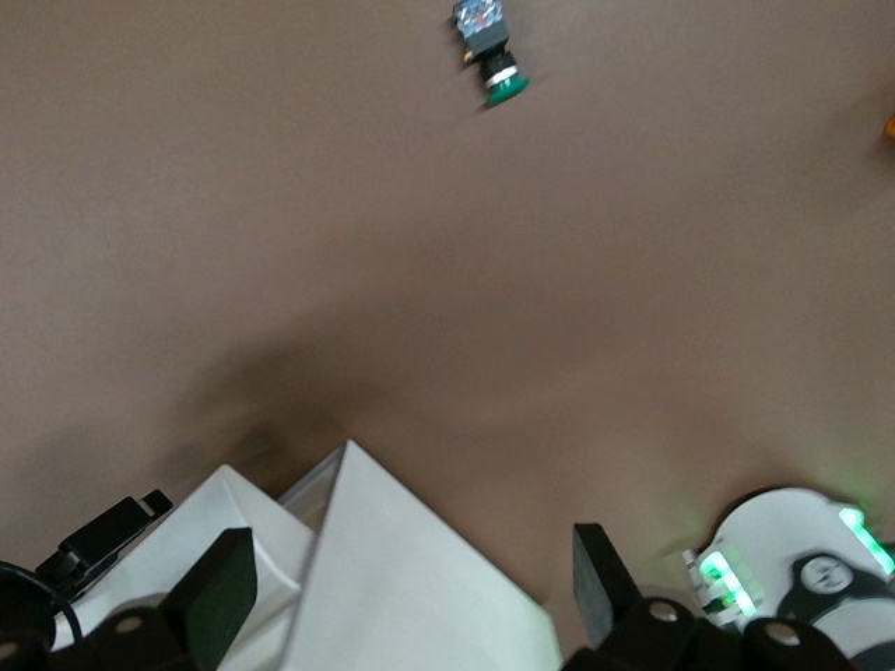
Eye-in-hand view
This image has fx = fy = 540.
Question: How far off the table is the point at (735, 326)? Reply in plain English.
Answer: Its height is 0.0 inches.

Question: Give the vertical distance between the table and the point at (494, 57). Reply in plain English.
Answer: It's 0.8 inches up.

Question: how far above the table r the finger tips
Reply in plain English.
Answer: The tips are 14.9 inches up.

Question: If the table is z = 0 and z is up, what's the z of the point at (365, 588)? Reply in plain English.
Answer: Its height is 7.1 inches.

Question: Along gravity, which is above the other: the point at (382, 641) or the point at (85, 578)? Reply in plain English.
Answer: It's the point at (382, 641).

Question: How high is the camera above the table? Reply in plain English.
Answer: It's 20.0 inches up.

